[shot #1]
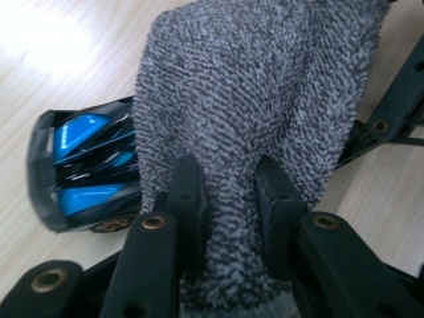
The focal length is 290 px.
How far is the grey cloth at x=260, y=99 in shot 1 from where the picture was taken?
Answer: Maybe 9.3 centimeters.
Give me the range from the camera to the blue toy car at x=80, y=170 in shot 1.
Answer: Its depth is about 14.3 centimeters.
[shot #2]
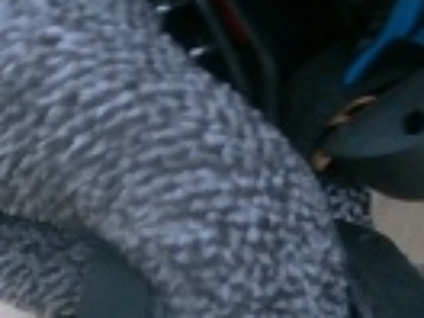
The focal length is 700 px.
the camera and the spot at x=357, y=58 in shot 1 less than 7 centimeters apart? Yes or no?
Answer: No.
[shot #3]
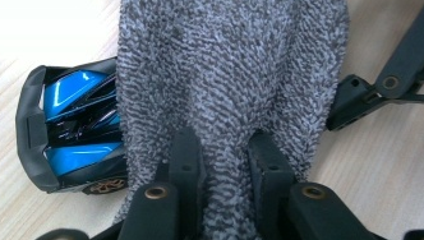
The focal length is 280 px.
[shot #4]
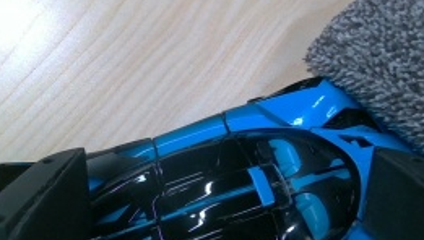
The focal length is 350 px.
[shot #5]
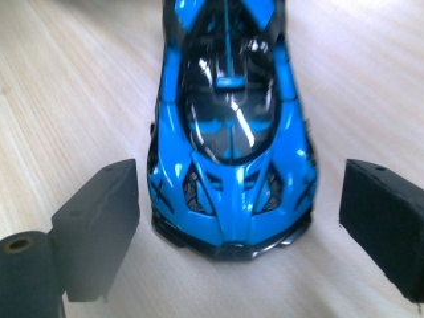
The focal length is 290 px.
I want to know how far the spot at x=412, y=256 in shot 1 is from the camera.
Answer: It's about 13.4 centimeters away.
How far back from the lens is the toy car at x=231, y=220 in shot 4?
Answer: It's about 9.3 centimeters away.
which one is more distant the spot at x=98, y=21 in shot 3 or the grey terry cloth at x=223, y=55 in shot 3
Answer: The spot at x=98, y=21 in shot 3.
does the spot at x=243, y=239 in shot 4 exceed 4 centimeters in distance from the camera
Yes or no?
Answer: Yes.
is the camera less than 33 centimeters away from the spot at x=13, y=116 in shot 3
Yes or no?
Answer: Yes.
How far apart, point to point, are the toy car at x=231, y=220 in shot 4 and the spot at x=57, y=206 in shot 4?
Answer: That's roughly 4.4 centimeters.
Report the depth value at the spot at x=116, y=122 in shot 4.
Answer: Roughly 14.6 centimeters from the viewpoint.
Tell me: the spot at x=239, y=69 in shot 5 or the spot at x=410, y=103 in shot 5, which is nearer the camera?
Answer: the spot at x=239, y=69 in shot 5
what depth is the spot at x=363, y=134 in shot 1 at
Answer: Estimated at 11.9 centimeters.
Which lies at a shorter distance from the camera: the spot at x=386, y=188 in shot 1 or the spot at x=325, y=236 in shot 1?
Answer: Closer: the spot at x=325, y=236 in shot 1
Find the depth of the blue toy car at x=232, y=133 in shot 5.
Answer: Somewhere near 11.8 centimeters.
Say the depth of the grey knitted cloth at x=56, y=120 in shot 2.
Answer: The depth is 8.2 centimeters.
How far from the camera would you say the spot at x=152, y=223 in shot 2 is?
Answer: Roughly 8.1 centimeters.
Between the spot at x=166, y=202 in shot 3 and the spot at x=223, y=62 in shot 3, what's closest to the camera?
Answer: That would be the spot at x=166, y=202 in shot 3.
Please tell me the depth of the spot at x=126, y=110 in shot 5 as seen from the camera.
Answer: Somewhere near 15.5 centimeters.
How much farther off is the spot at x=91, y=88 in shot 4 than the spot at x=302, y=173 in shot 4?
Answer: By about 4.7 centimeters.
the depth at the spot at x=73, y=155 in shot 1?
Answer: It's roughly 14.4 centimeters from the lens.
